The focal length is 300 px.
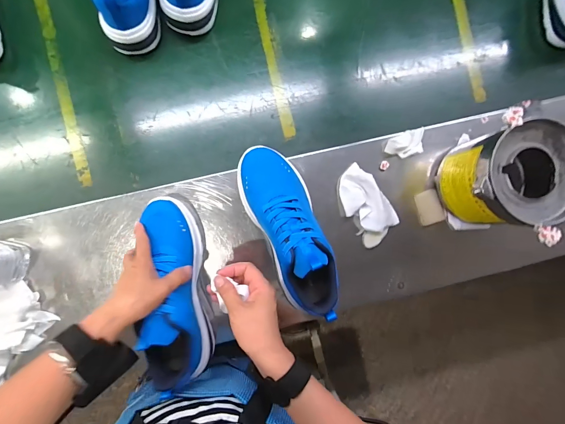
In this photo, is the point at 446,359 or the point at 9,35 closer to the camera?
the point at 9,35

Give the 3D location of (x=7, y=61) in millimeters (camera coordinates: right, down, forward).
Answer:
(-450, -246, 461)

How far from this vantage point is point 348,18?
1.776 ft

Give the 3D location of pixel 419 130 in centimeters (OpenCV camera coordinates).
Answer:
(21.8, -13.0, 49.9)

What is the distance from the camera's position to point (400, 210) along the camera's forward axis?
1.672ft

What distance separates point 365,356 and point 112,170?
1183 mm

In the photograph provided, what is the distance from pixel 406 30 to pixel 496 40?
0.287 metres

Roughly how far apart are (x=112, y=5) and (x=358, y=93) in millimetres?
387

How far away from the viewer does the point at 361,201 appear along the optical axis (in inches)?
19.04

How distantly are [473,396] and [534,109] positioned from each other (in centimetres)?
135.6

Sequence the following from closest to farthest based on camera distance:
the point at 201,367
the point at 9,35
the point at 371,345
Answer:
the point at 201,367 → the point at 9,35 → the point at 371,345

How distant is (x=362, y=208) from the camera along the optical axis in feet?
1.618

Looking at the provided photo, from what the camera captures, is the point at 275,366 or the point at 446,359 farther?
the point at 446,359

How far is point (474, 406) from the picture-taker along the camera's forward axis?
130.8 cm

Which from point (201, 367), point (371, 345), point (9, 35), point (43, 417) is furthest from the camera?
point (371, 345)

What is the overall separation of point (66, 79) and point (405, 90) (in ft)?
1.862

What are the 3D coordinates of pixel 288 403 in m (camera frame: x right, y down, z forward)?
(0.006, 0.205, 0.313)

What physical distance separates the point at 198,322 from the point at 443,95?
0.547 meters

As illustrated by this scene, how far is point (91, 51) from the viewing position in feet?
1.548

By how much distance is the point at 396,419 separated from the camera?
1239 millimetres

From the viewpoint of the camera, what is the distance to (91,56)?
47.1 centimetres

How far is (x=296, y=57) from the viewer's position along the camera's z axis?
52.0cm
